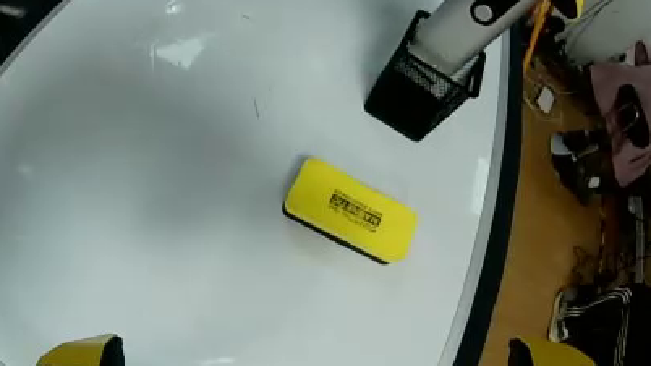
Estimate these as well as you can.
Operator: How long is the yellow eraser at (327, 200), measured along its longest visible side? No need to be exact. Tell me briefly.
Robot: 11 cm.
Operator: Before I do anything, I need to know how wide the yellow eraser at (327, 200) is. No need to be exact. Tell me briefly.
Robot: 5 cm
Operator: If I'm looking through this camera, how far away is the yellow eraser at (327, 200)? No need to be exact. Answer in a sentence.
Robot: I'd estimate 27 cm.
